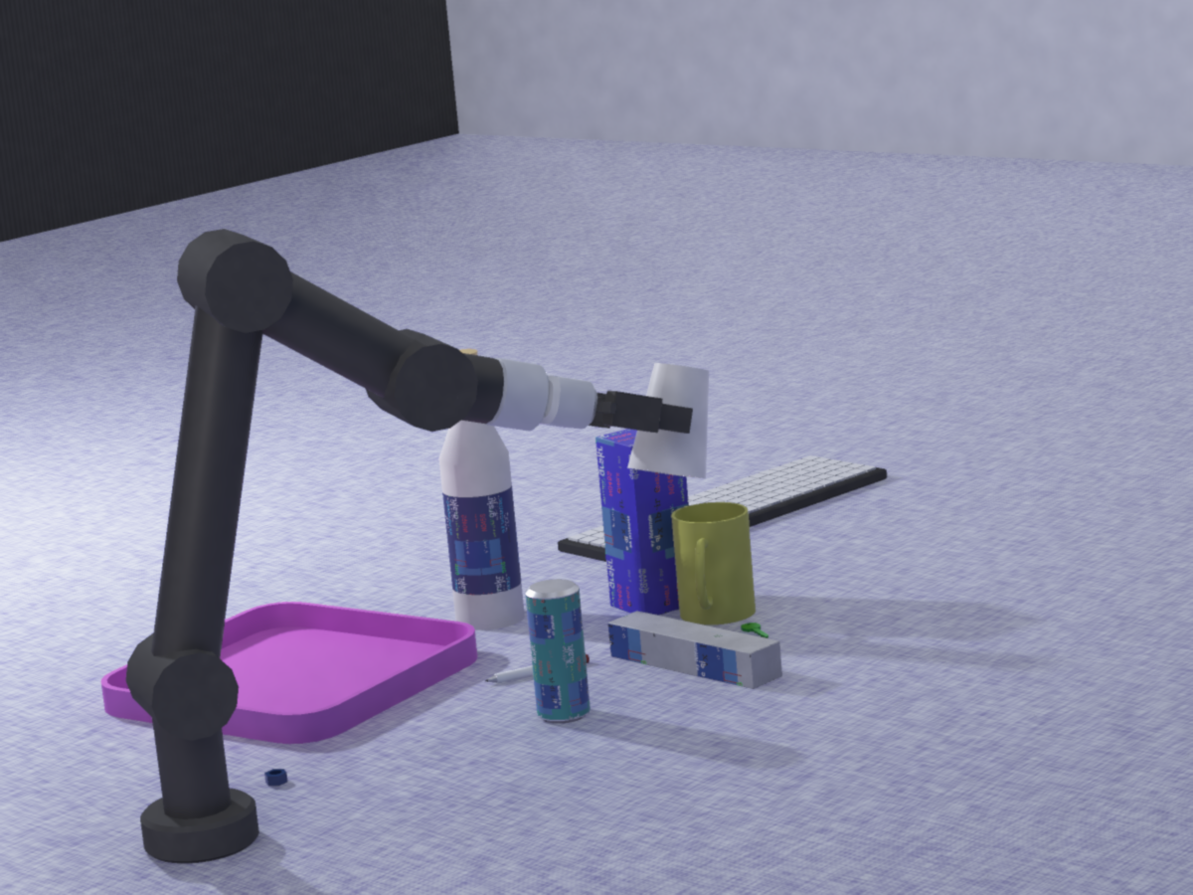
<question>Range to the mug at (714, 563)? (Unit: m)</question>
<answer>Maybe 3.14 m.</answer>
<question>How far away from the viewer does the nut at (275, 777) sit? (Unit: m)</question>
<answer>I'd say 2.79 m.</answer>
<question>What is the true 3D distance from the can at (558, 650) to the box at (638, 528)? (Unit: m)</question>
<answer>I get 0.33 m.</answer>
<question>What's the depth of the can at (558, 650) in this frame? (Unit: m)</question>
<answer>The camera is 2.87 m from the can at (558, 650).</answer>
